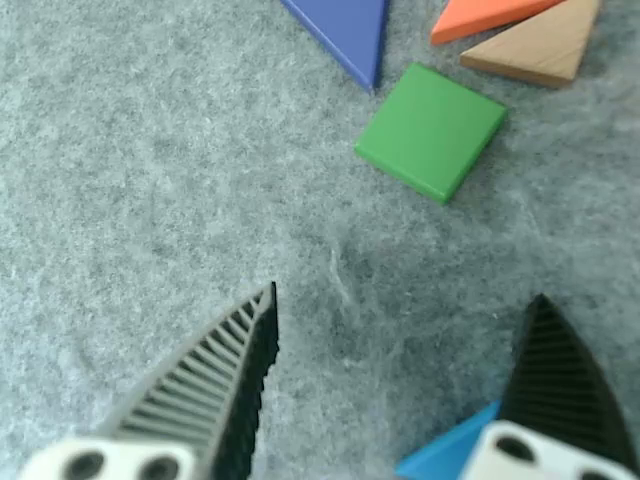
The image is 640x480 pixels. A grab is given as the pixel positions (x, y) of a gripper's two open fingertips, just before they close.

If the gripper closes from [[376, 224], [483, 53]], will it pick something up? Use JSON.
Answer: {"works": false, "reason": "blocked"}

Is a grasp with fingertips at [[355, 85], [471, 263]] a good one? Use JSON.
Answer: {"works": false, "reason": "blocked"}

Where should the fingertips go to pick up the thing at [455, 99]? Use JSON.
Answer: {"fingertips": [[331, 142], [540, 134]]}

